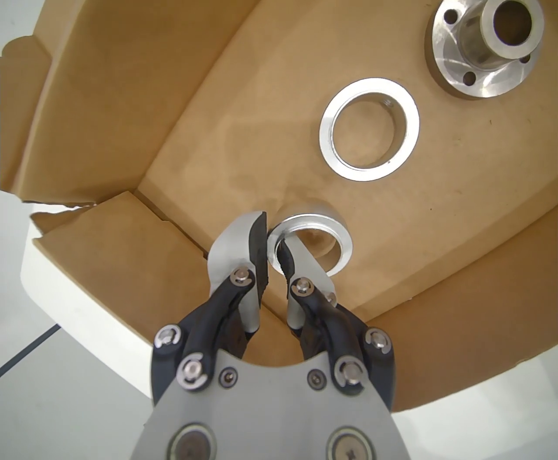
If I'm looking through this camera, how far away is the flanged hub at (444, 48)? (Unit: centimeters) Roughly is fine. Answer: About 9 cm.
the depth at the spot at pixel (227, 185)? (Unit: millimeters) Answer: About 143 mm.
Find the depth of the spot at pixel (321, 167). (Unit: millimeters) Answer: About 127 mm.
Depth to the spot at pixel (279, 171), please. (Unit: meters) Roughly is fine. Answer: About 0.13 m.
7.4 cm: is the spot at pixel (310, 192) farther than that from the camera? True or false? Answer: True.
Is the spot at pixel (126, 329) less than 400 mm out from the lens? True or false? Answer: True.
